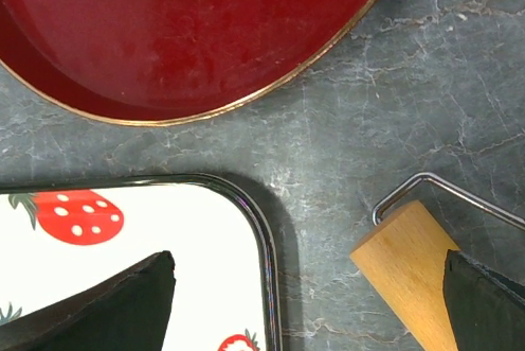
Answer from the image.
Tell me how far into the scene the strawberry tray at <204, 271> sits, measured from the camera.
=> 25.8 cm
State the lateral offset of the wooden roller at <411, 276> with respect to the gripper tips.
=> right 4.2 cm
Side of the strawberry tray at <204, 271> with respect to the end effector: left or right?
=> left
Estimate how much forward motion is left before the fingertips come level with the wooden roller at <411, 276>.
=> 1.6 cm
